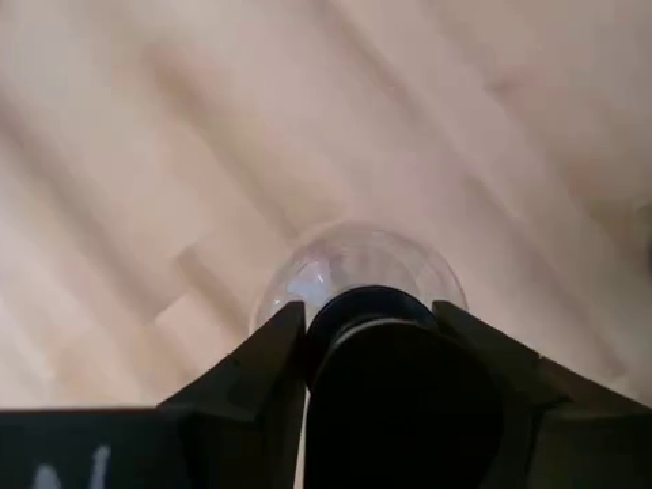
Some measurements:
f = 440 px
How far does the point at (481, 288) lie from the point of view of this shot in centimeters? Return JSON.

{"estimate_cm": 33.3}

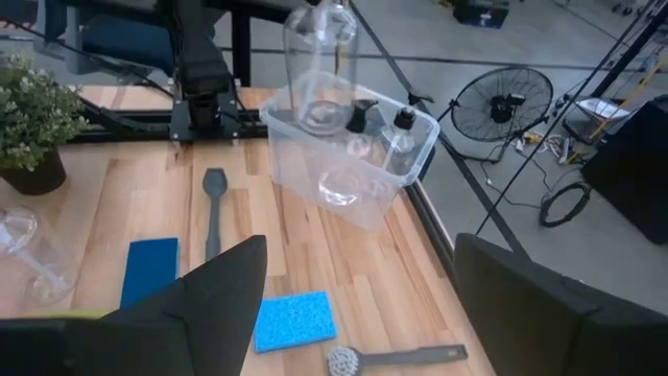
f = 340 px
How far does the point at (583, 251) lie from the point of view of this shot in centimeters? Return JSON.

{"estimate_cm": 178.2}

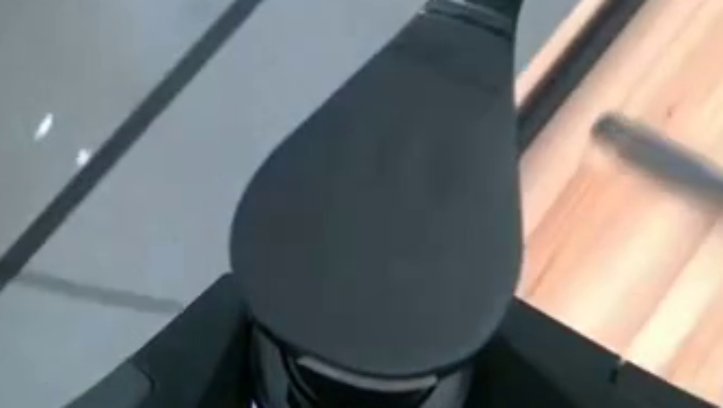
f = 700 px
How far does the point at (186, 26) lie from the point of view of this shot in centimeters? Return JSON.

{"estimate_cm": 178.7}

